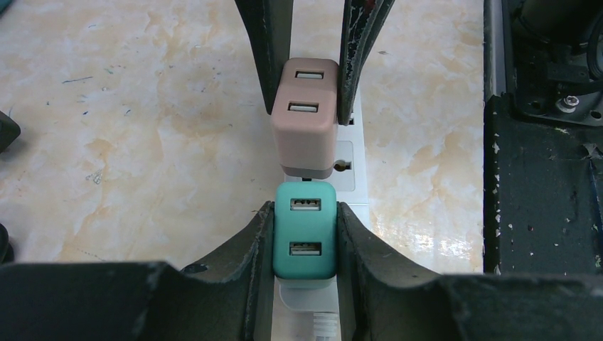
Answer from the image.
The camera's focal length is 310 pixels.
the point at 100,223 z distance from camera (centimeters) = 20.2
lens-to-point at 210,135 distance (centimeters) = 23.1
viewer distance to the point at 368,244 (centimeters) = 9.4
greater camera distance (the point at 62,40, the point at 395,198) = point at 62,40
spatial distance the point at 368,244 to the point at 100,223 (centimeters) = 19.0
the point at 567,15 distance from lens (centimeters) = 22.7
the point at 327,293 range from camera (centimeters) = 15.5
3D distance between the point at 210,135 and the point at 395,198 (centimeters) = 14.2
